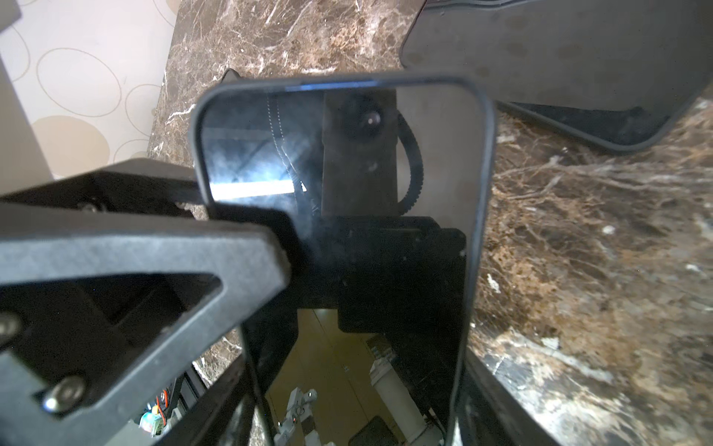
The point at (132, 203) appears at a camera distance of 3.8in.
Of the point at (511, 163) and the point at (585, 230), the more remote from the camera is the point at (511, 163).
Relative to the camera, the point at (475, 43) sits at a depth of 6.1in.
